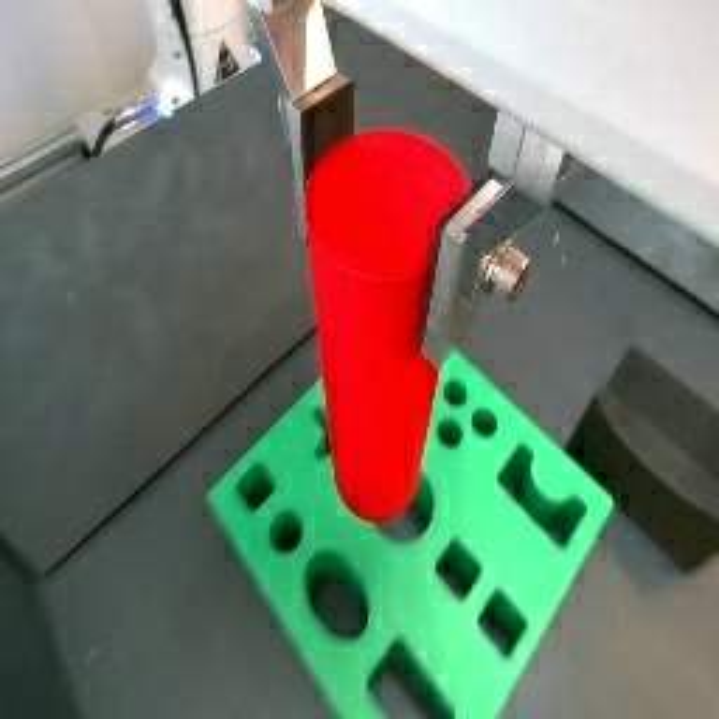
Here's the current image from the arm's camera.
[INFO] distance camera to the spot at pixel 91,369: 0.38m.
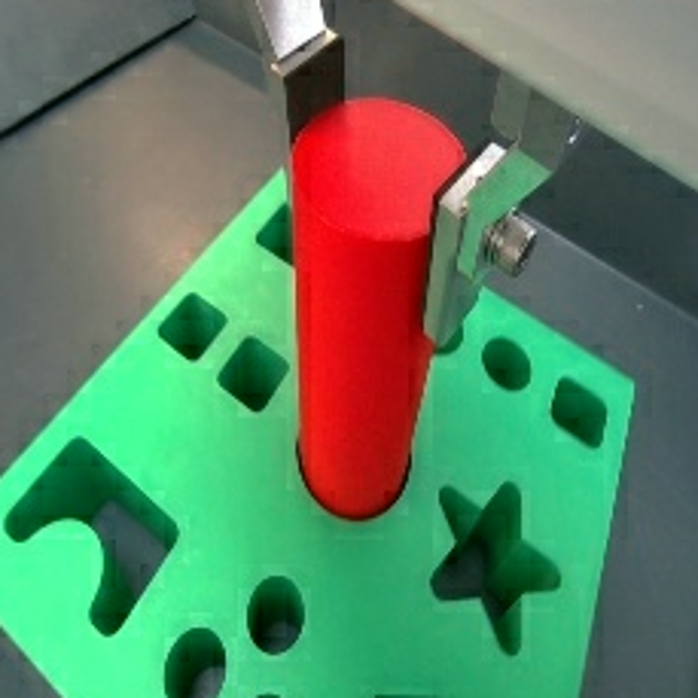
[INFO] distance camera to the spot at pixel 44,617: 0.17m.
